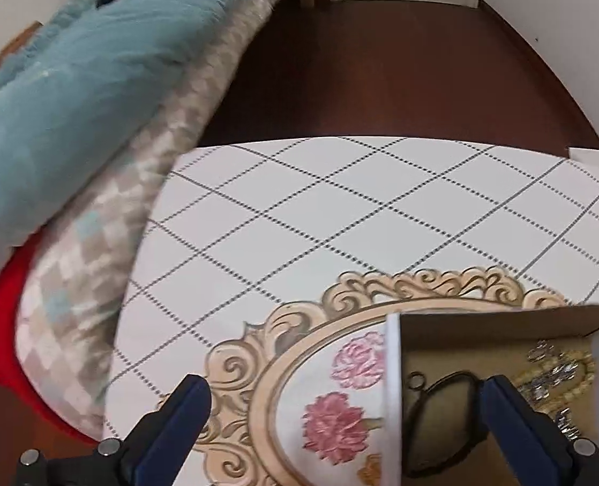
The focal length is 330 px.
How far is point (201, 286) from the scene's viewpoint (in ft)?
0.85

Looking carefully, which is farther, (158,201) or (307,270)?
(158,201)

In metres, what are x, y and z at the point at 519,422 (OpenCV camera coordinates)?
(0.060, 0.049, 0.066)

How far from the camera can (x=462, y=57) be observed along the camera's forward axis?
115.6 centimetres

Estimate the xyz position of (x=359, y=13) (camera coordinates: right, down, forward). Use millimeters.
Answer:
(277, -1299, 1496)

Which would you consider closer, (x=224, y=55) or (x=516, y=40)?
(x=224, y=55)

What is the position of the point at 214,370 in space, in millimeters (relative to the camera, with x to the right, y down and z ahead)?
(-65, 91, 223)

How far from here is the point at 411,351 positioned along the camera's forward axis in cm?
20.1

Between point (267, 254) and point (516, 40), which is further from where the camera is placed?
point (516, 40)

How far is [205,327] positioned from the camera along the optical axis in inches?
9.48

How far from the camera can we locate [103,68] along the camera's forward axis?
0.29m

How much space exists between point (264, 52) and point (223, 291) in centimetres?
143.4

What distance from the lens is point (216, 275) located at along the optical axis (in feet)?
0.86

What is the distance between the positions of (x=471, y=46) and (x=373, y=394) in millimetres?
1644

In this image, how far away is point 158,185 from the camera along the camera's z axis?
0.36 metres

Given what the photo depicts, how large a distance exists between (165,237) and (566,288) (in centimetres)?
35.6

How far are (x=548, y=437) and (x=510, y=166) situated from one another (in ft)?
0.95

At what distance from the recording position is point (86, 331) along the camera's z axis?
26.5cm

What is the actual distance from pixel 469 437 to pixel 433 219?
17.1 cm

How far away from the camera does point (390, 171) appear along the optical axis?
0.29 metres

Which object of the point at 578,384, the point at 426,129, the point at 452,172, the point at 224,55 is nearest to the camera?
the point at 578,384

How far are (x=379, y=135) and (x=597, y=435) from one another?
94.2 centimetres

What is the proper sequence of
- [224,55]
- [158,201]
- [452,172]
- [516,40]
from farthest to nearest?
[516,40], [224,55], [158,201], [452,172]
